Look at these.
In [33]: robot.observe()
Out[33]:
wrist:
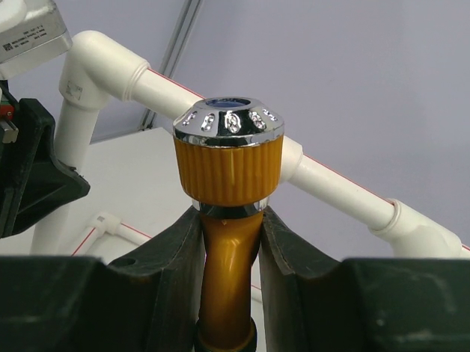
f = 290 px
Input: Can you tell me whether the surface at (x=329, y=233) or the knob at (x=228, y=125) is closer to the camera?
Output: The knob at (x=228, y=125)
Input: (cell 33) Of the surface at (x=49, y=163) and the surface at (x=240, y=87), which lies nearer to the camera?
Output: The surface at (x=49, y=163)
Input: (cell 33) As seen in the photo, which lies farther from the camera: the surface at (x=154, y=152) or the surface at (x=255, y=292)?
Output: The surface at (x=154, y=152)
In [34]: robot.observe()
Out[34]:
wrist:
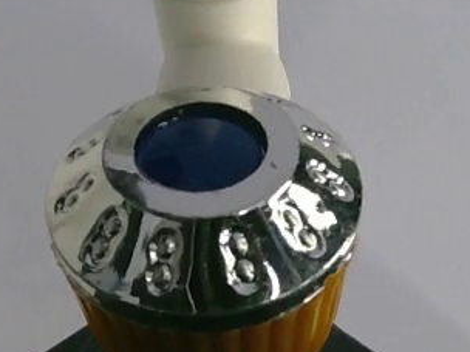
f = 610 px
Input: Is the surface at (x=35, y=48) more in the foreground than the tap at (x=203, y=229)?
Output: No
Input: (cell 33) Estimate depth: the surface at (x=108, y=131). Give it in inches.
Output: 31.1 inches
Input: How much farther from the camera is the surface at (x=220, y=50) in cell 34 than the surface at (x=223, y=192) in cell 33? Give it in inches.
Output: 2.3 inches
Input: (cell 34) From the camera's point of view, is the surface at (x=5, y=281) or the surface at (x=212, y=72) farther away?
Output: The surface at (x=5, y=281)
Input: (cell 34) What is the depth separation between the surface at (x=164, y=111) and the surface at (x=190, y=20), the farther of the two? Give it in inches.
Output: 2.7 inches
